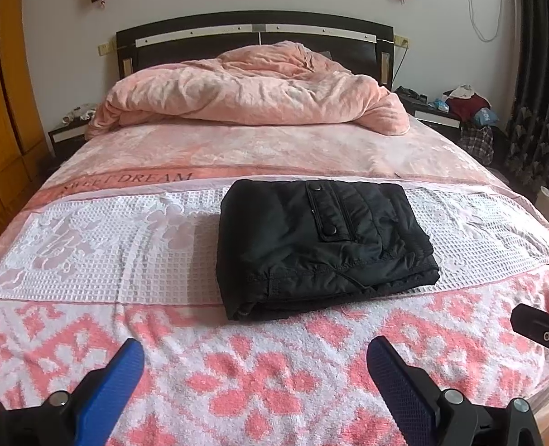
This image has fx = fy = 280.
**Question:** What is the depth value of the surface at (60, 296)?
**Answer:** The camera is 351 millimetres from the surface at (60, 296).

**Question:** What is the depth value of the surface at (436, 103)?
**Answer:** The camera is 1788 millimetres from the surface at (436, 103).

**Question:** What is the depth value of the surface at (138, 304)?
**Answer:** The camera is 355 millimetres from the surface at (138, 304).

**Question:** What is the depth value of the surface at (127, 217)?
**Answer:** The camera is 529 millimetres from the surface at (127, 217).

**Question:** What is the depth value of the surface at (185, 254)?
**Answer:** The camera is 442 millimetres from the surface at (185, 254).

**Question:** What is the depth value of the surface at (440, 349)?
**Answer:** The camera is 306 millimetres from the surface at (440, 349).

